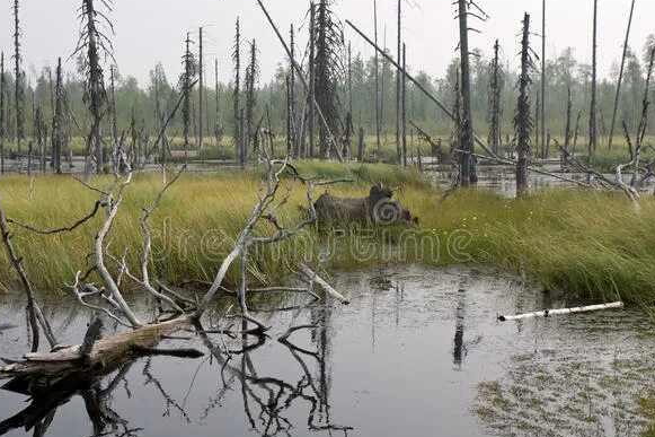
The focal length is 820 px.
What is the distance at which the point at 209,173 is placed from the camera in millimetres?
26860

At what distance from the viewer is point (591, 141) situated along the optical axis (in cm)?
3105

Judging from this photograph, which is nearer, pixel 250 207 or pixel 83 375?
pixel 83 375

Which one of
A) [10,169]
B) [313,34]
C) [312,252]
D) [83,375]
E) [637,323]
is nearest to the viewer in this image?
[83,375]

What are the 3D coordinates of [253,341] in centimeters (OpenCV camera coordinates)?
(-69, 113, 757)

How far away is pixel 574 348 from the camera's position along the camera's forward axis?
708 centimetres

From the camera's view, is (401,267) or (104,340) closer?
(104,340)

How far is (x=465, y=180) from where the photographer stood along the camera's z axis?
20332mm

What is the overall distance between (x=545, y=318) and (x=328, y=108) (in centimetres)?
2361

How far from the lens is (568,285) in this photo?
9.24 metres

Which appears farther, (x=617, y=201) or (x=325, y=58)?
(x=325, y=58)

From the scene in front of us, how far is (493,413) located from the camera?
221 inches

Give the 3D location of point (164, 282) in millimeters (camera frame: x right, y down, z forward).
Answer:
(-1949, 766, 9768)

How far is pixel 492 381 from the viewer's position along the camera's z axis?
20.7ft

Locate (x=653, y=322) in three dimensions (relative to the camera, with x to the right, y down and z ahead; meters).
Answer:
(2.85, 0.91, 7.23)

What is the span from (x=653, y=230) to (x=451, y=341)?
3.48 metres

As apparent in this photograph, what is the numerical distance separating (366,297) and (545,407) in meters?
3.84

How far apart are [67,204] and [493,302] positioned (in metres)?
6.47

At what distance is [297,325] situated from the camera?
783 cm

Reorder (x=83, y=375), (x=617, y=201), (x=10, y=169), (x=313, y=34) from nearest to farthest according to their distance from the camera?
1. (x=83, y=375)
2. (x=617, y=201)
3. (x=313, y=34)
4. (x=10, y=169)

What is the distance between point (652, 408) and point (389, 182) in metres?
14.8

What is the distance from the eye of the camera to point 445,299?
925cm

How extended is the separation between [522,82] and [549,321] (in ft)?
43.4
